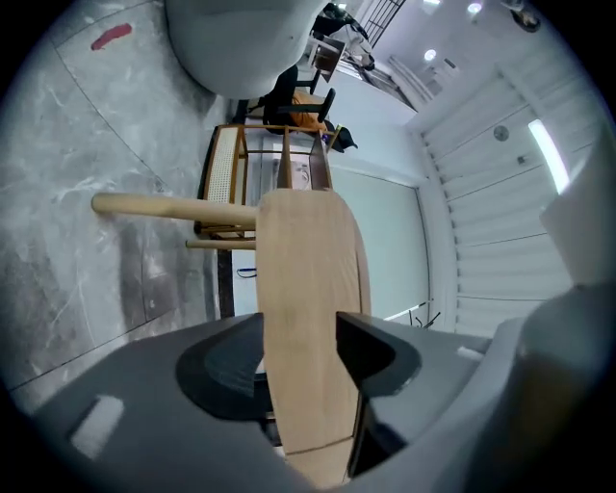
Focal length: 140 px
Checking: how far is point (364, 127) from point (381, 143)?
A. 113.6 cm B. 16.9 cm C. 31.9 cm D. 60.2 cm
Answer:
C.
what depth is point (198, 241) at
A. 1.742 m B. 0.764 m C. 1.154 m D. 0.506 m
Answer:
D.
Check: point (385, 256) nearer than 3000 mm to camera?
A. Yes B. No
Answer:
A.
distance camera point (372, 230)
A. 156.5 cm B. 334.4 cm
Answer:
A.
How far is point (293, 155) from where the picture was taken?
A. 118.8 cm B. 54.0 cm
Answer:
A.
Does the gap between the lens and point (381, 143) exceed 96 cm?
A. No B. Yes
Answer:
B.
